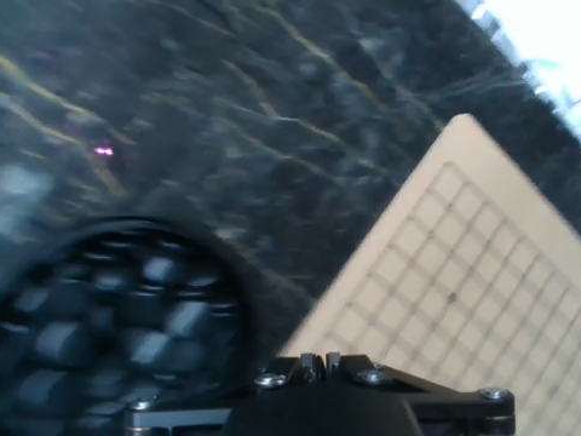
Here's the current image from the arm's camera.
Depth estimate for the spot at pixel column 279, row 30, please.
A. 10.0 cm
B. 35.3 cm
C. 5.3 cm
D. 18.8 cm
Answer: B
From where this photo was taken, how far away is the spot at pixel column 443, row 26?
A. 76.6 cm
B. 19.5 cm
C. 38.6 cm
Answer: C
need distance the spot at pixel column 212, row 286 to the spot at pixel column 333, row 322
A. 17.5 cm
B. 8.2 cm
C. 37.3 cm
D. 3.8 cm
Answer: B
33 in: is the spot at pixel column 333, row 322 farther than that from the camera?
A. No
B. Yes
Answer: A
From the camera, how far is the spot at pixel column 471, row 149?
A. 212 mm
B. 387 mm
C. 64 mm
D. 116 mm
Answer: B
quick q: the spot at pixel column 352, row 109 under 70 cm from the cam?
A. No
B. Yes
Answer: B
